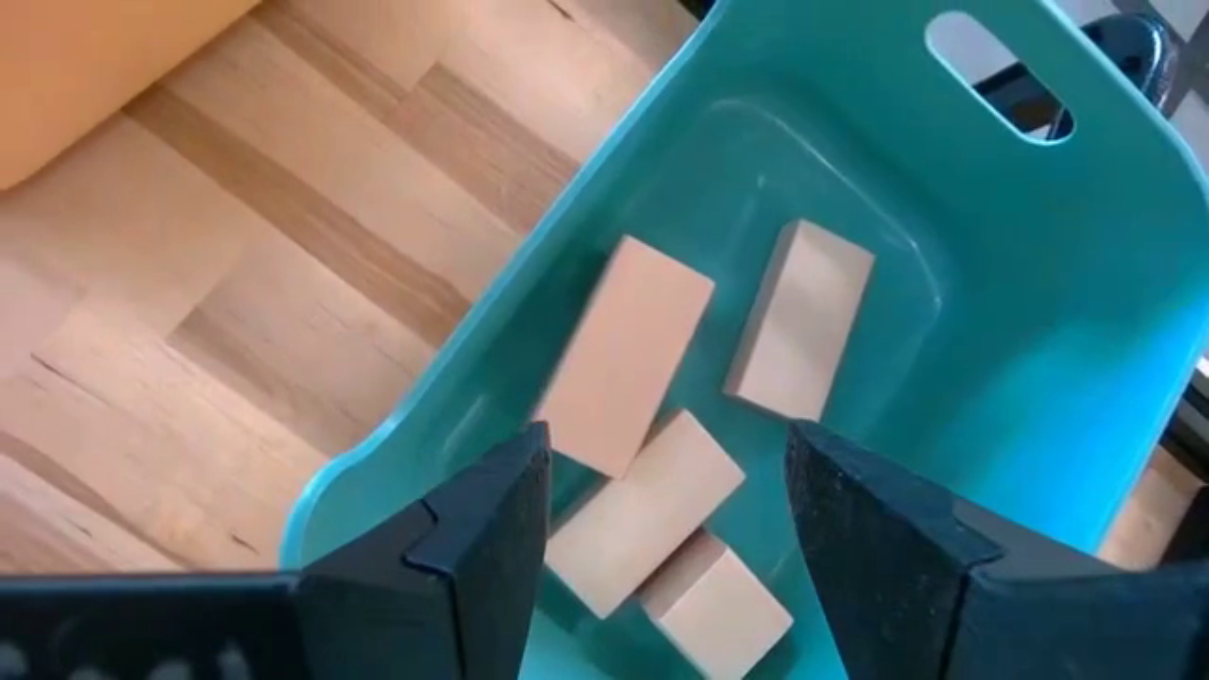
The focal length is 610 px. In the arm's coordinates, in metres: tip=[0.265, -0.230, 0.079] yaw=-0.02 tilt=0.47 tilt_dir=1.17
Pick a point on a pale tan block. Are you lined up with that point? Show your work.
Pale tan block: at (611, 380)
Spot straight below the gripper: (615, 425)
Offset right in the picture ≈ -0.001 m
Offset up in the picture ≈ 0.012 m
Picture right, in the arm's axes = (cos(yaw), sin(yaw)) = (cos(-0.02), sin(-0.02)) = (1.000, -0.020)
Picture up, in the arm's axes = (-sin(yaw), cos(yaw)) = (0.020, 1.000)
Move = offset right · picture right + offset up · picture up = -0.001 · (1.000, -0.020) + 0.012 · (0.020, 1.000) = (-0.001, 0.012) m
Target = tip + move = (0.265, -0.230) + (-0.001, 0.012) = (0.264, -0.218) m
Length of the move = √((-0.001)² + 0.012²) = 0.012 m
Lined up (within 0.02 m)? 0.012 < 0.02, so yes
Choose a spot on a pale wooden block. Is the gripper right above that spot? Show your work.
Pale wooden block: at (639, 516)
Spot straight below the gripper: (615, 425)
Offset right in the picture ≈ 0.010 m
Offset up in the picture ≈ -0.027 m
Picture right, in the arm's axes = (cos(yaw), sin(yaw)) = (cos(-0.02), sin(-0.02)) = (1.000, -0.020)
Picture up, in the arm's axes = (-sin(yaw), cos(yaw)) = (0.020, 1.000)
Move = offset right · picture right + offset up · picture up = 0.010 · (1.000, -0.020) + (-0.027) · (0.020, 1.000) = (0.009, -0.027) m
Target = tip + move = (0.265, -0.230) + (0.009, -0.027) = (0.274, -0.257) m
Length of the move = √(0.009² + (-0.027)²) = 0.028 m
Lined up (within 0.02 m)? 0.028 ≥ 0.02, so no
